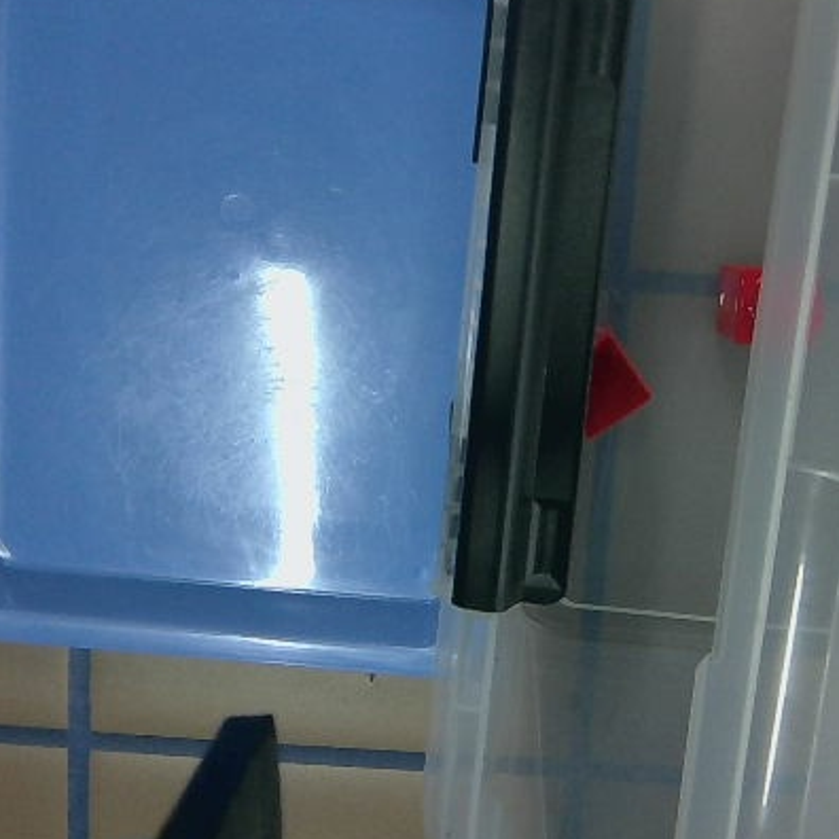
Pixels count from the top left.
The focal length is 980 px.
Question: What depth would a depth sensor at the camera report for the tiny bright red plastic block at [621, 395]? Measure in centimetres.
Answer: 38.3 cm

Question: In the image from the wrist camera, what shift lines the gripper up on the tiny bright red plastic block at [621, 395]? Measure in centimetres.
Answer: 3.4 cm right; 2.6 cm up

